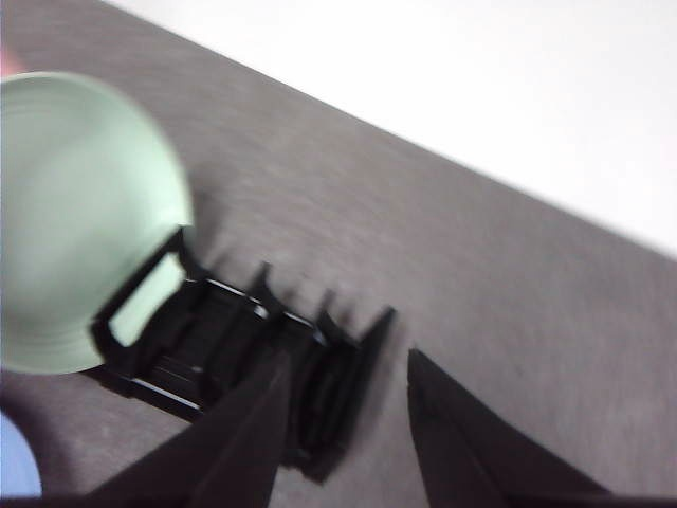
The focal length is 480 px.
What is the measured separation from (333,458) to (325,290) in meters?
0.178

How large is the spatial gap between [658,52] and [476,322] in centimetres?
32.9

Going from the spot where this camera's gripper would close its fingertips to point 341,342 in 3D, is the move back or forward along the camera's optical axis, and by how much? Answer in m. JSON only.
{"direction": "forward", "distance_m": 0.284}

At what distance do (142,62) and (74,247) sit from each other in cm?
35.5

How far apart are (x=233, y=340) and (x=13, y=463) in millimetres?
158

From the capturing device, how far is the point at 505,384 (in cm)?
44.5

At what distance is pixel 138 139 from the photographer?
387 mm

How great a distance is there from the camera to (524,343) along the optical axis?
481mm

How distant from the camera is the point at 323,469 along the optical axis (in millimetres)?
337

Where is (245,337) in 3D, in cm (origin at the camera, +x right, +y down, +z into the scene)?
(-8.2, 6.9, 38.8)

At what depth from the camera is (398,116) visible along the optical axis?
25.37 inches

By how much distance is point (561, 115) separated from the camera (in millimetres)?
566

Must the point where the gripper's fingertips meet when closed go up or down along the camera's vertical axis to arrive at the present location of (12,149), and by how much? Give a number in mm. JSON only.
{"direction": "up", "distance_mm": 97}

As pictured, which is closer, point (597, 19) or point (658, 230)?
point (597, 19)

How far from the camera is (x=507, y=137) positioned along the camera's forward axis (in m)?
0.608

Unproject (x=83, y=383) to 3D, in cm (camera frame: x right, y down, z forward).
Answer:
(-19.6, 9.7, 35.6)

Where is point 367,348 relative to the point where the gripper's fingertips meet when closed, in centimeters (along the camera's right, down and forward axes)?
(1.5, 4.3, 23.6)

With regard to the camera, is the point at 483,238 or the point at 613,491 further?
the point at 483,238

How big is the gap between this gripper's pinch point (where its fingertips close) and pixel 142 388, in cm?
27.8

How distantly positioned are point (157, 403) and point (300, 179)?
29.3 cm

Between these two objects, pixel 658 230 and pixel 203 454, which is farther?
pixel 658 230

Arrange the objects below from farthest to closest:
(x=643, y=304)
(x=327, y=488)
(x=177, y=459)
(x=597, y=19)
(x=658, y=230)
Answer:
(x=658, y=230)
(x=643, y=304)
(x=597, y=19)
(x=327, y=488)
(x=177, y=459)

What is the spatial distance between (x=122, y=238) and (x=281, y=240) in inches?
5.96

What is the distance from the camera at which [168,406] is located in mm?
351

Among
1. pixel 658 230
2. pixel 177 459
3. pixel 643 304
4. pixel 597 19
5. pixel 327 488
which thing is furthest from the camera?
pixel 658 230

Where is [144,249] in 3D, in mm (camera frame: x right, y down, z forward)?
(-170, -3, 403)

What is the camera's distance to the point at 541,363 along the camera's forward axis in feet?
1.543
